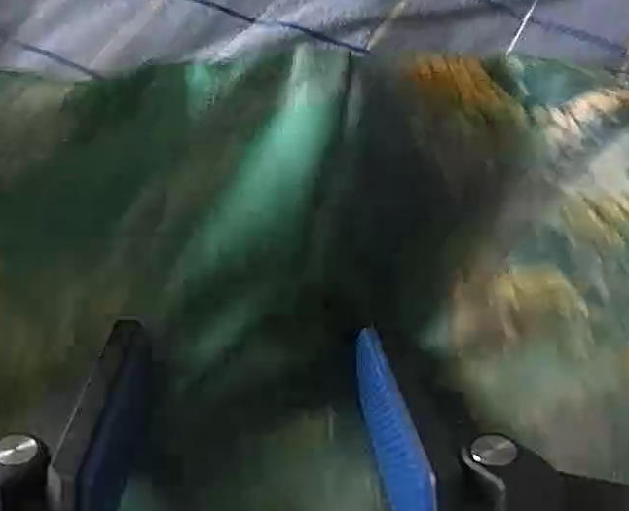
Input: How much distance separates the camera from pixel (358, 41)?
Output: 9.2 inches
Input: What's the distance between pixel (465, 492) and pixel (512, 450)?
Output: 0.4 inches
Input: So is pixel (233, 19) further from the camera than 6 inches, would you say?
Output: Yes
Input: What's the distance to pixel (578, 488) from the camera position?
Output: 3.1 inches
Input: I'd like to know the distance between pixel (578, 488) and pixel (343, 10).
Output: 8.3 inches
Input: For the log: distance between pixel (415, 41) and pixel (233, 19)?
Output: 3.0 inches
